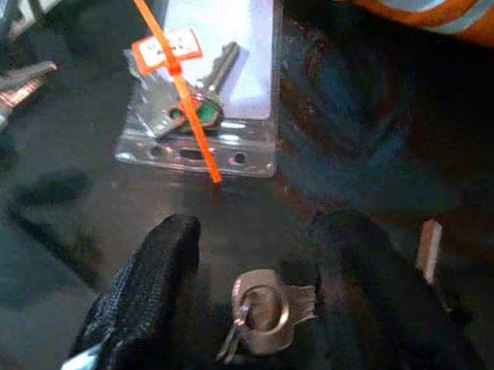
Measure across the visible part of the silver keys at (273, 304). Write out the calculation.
Real span ≈ 2.5 cm
Opposite edges: (262, 355), (280, 276)
Span in the image = sqrt((280 - 262)^2 + (355 - 276)^2) = 81 px
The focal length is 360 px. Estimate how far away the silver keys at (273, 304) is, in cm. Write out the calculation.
Distance = focal length * real span / span in the image = 360 * 2.5 / 81 = 11.1 cm
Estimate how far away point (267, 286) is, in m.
0.118
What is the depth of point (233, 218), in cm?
13.3
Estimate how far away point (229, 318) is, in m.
0.120
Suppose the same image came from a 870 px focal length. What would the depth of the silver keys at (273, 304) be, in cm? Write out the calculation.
Distance = focal length * real span / span in the image = 870 * 2.5 / 81 = 26.9 cm
